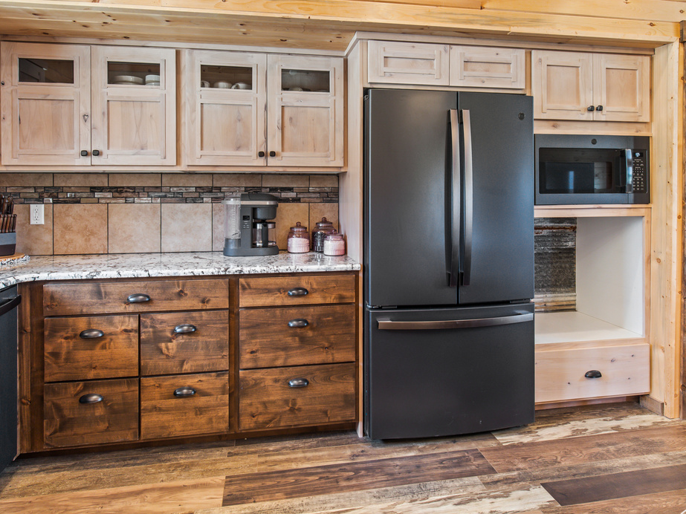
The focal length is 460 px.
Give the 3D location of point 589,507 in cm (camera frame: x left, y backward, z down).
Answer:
(-93, -175, 94)

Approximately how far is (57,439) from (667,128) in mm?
3342

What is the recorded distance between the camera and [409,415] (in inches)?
85.7

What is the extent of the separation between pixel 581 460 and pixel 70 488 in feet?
7.11

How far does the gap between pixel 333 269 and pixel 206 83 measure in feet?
3.91

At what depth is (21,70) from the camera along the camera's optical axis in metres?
2.23

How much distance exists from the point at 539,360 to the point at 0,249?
9.32 feet

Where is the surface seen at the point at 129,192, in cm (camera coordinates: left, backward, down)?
(123, -261, -38)

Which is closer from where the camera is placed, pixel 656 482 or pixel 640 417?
pixel 656 482

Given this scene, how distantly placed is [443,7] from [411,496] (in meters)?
2.13

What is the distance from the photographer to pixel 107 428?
2.03m

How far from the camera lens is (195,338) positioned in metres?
2.09

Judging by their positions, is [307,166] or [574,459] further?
[307,166]

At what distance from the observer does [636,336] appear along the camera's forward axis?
260 centimetres

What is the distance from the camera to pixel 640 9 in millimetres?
2324

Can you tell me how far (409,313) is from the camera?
216cm

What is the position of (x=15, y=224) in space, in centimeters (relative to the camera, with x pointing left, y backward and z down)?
(174, -238, -17)

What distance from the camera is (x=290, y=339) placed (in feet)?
7.10

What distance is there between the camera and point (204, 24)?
2090 millimetres

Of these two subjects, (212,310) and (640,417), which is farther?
(640,417)

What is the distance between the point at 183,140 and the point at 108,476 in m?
1.60
